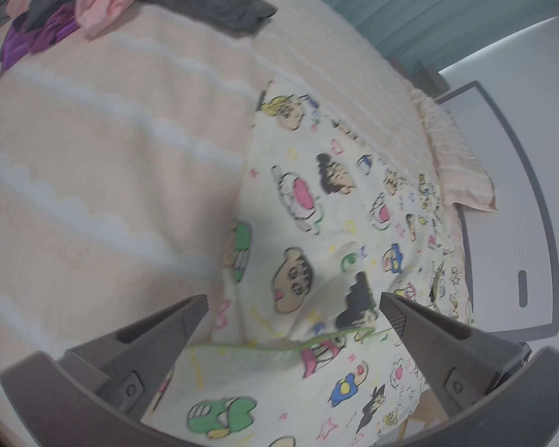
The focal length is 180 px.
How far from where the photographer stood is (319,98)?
0.209 metres

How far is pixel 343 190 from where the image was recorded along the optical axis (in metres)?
0.185

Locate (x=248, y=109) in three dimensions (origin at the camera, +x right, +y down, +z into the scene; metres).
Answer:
(-0.029, -0.102, 0.145)

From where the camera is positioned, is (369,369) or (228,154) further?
(369,369)

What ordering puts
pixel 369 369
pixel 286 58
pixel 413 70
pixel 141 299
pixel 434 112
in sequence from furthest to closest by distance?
pixel 413 70 > pixel 434 112 > pixel 286 58 > pixel 369 369 > pixel 141 299

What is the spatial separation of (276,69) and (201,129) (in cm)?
14.0

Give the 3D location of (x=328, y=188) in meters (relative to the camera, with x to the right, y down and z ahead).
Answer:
(0.047, -0.034, 0.171)

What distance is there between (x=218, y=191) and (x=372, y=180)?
0.199 m

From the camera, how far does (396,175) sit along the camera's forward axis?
0.267m

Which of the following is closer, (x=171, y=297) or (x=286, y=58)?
(x=171, y=297)

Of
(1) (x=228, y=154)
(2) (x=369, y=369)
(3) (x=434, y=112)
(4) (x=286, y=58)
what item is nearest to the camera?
(1) (x=228, y=154)

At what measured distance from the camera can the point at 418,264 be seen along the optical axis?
251 mm

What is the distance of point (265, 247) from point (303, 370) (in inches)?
3.88

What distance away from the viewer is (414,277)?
23.4 centimetres

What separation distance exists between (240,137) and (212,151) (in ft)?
0.089

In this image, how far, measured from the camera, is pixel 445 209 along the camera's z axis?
1.669 feet

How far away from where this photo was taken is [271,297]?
4.76 inches

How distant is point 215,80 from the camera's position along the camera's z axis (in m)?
0.134

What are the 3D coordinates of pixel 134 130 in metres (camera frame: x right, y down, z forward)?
(-0.100, -0.060, 0.096)

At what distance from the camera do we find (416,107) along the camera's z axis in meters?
0.624

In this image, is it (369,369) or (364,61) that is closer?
(369,369)

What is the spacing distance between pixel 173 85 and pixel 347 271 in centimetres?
21.5

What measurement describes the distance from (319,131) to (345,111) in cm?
10.2
